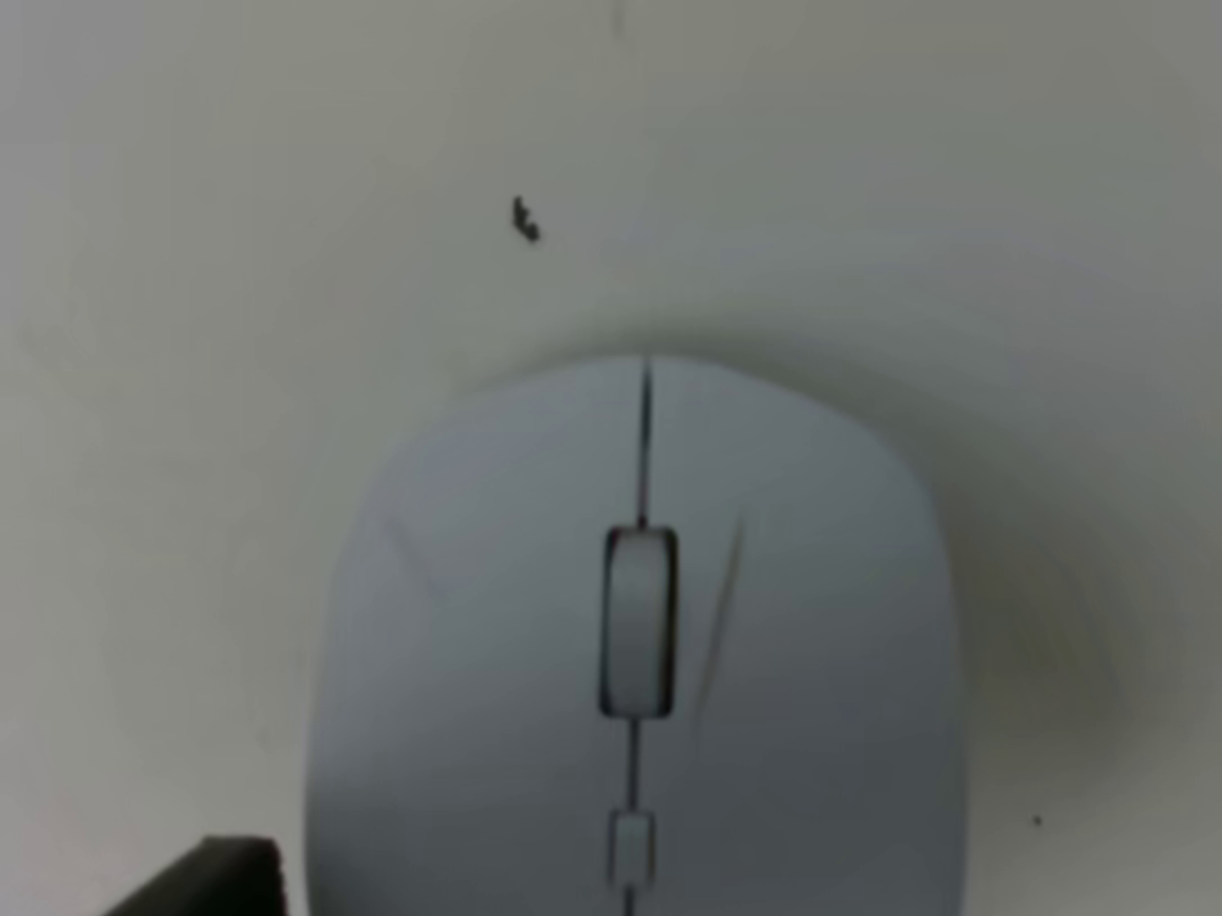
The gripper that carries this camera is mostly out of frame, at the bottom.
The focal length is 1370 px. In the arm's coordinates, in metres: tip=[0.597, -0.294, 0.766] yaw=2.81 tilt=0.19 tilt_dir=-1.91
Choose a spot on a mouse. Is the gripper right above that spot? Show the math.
Mouse: pixel (638, 764)
Where the gripper would land: (753, 879)
Gap right in the image ≈ -0.010 m
Gap up in the image ≈ 0.009 m
Image right, in the arm's axes = (cos(yaw), sin(yaw)) = (cos(2.81), sin(2.81)) = (-0.946, 0.326)
Image up, in the arm's axes = (-sin(yaw), cos(yaw)) = (-0.326, -0.946)
Move = gap right × image right + gap up × image up = -0.010 × (-0.946, 0.326) + 0.009 × (-0.326, -0.946) = (0.007, -0.012) m
Goal = tip + move = (0.597, -0.294) + (0.007, -0.012) = (0.604, -0.306) m
Distance to move = √(0.007² + (-0.012)²) = 0.014 m
Lined up (within 0.02 m)? 0.014 < 0.02, so yes
